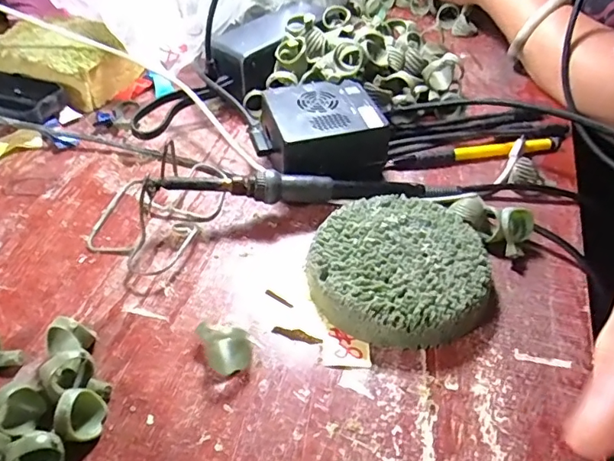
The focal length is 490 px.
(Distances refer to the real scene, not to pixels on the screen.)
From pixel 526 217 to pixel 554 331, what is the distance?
0.08 meters

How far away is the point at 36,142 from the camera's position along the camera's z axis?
0.41m

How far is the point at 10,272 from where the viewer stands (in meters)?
0.31

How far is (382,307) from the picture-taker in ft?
0.86

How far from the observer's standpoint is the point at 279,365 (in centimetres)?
26.2

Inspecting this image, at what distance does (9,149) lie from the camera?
1.296 ft

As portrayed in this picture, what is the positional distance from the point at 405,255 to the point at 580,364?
0.349ft

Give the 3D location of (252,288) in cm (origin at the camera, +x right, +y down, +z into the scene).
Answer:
(-3.3, 3.5, 29.9)

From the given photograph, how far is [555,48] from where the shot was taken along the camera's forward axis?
45.0 centimetres

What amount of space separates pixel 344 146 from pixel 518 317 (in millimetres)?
155

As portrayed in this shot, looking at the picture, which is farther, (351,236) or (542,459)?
(351,236)

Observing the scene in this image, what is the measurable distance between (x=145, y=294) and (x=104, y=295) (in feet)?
0.08

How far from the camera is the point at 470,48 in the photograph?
540 millimetres

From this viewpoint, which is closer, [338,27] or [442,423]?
[442,423]

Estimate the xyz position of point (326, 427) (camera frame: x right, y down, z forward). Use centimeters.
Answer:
(0.9, 9.4, 23.7)

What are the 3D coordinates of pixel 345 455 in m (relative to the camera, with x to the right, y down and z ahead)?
(0.018, 0.103, 0.227)

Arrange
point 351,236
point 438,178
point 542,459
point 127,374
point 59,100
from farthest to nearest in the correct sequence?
point 59,100
point 438,178
point 351,236
point 127,374
point 542,459

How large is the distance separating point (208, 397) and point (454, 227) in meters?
0.17

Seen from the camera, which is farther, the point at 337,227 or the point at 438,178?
the point at 438,178

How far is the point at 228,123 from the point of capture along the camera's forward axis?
43.3 cm

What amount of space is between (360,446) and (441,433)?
3.9 centimetres

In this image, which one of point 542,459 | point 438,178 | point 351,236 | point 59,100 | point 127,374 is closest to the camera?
point 542,459

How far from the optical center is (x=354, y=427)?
23.7cm
